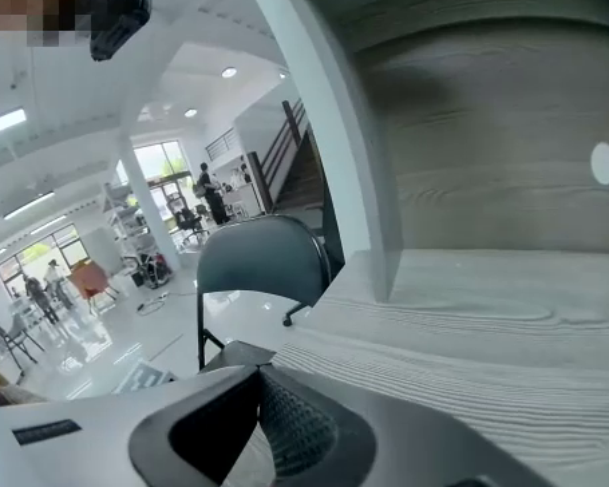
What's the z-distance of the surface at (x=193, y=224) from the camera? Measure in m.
It's about 3.682 m away.
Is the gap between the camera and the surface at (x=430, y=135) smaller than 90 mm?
No
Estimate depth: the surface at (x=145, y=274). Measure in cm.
Roughly 255.2 cm.
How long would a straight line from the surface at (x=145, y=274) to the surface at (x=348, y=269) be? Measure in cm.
About 345.3 cm, straight-line.
